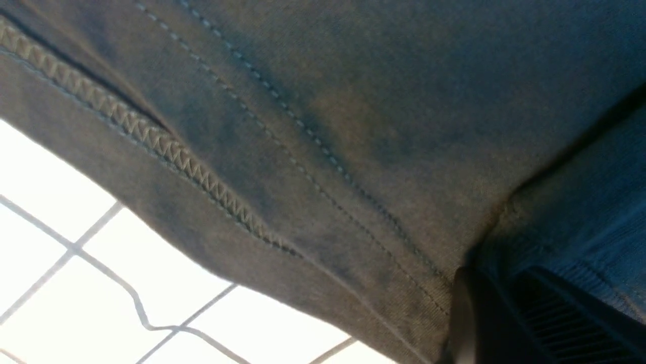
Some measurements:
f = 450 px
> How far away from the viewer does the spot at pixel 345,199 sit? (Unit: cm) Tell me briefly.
Estimated at 10.7 cm.
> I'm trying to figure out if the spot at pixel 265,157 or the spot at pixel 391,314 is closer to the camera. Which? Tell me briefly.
the spot at pixel 265,157
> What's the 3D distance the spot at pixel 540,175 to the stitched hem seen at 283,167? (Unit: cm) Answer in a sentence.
They're about 5.9 cm apart.
